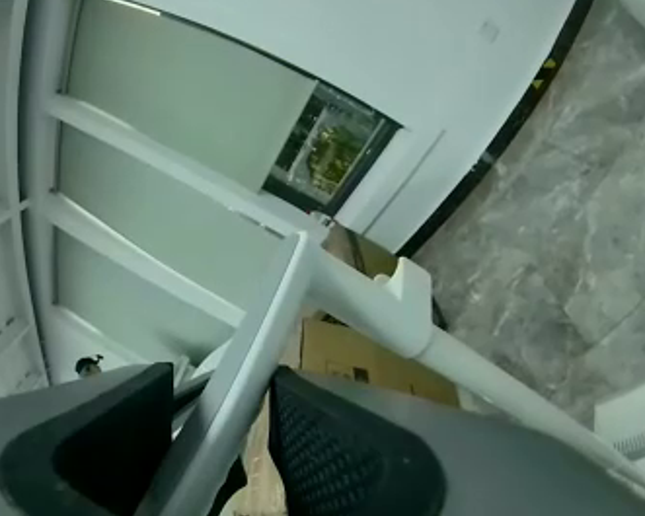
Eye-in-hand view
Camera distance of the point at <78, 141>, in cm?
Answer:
146.4 centimetres
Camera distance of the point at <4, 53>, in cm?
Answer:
77.7 centimetres
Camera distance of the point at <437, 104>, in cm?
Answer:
132.9 centimetres
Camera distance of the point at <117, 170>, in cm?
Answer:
160.0 centimetres
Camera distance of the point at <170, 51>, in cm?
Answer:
121.4 centimetres
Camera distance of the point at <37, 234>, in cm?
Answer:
175.6 centimetres
